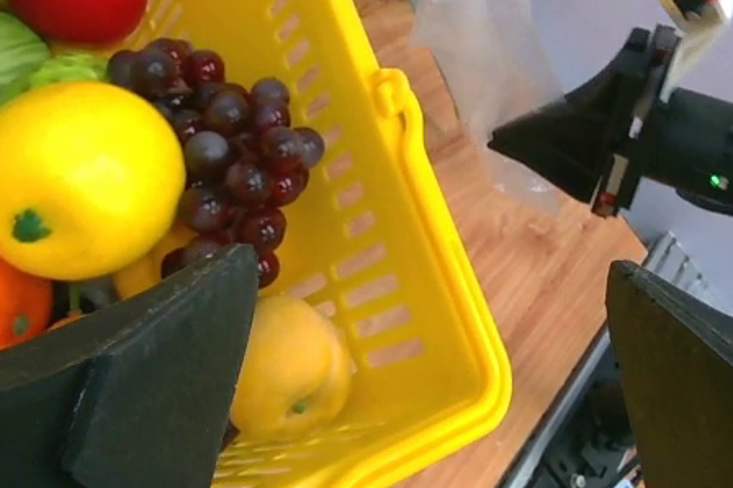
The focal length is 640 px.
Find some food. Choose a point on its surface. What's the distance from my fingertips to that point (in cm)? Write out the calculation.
Where the fingertips would meet: at (427, 264), depth ≈ 14.9 cm
Food: at (295, 375), depth ≈ 27.0 cm
Ahead = object depth - fingertip depth = 27.0 - 14.9 = 12.1 cm
Right of the fingertips ≈ -5.7 cm
Down from the fingertips ≈ 6.3 cm
Total distance = √(ahead² + right² + down²) = √(12.1² + (-5.7)² + 6.3²) = 14.8 cm
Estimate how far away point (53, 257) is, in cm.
24.0
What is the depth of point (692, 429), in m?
0.096
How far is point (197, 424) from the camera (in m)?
0.114
